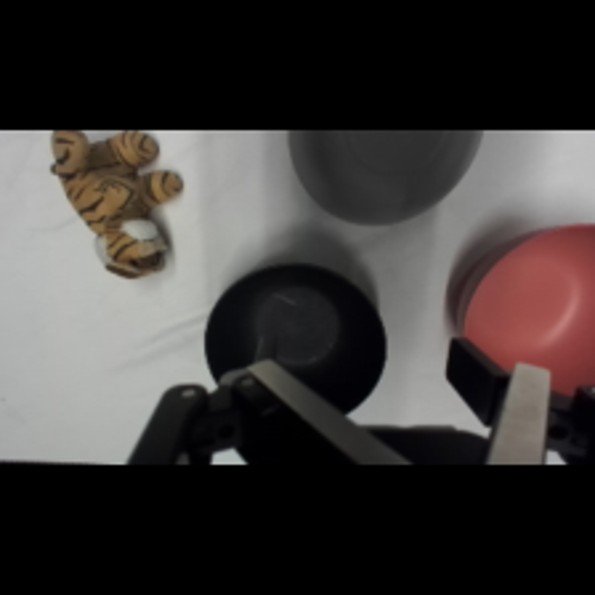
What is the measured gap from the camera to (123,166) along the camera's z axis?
0.306 m

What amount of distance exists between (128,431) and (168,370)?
0.115m

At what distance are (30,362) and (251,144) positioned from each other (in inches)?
14.85

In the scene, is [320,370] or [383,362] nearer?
[383,362]

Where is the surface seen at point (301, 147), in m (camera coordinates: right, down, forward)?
(0.002, -0.133, 0.276)

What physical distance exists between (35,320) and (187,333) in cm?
18.0

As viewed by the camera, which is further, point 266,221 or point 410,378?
point 410,378

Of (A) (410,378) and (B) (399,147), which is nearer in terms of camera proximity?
(B) (399,147)

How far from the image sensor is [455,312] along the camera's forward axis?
0.356 meters

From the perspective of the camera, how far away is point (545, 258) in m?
0.327

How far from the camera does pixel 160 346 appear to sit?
0.385 meters

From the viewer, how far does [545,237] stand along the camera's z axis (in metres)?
0.311

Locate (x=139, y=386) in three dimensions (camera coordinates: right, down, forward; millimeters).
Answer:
(-200, 107, 404)

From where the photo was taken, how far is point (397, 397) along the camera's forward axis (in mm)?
394

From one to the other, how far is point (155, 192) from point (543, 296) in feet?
1.349

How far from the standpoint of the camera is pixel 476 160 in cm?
30.8

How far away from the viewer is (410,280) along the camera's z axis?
34.7cm

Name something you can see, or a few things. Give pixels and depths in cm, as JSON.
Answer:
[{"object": "grey bowl", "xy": [383, 173], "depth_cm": 25.7}, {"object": "black bowl", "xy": [296, 333], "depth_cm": 36.8}]
